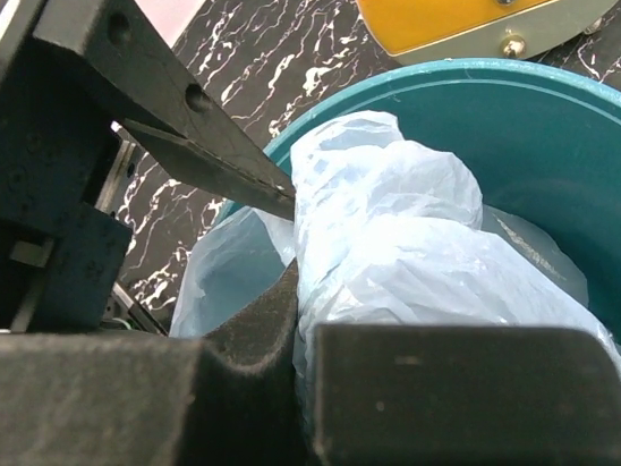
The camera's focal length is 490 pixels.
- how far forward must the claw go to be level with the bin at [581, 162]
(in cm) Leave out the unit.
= 8.3
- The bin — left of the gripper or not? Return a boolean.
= False
